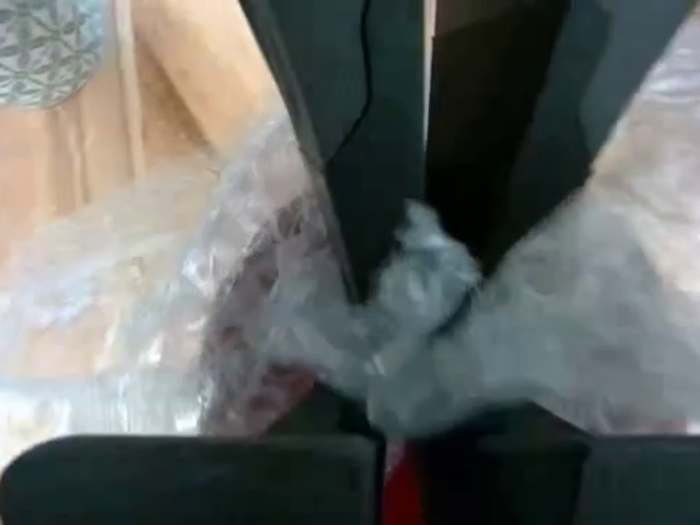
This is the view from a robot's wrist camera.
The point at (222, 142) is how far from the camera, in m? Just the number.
0.178
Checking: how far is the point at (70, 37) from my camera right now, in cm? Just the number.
17.4
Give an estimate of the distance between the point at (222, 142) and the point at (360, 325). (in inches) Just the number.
4.9
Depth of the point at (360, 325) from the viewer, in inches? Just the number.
3.0
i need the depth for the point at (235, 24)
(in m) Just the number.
0.180
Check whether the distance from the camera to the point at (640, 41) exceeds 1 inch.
yes
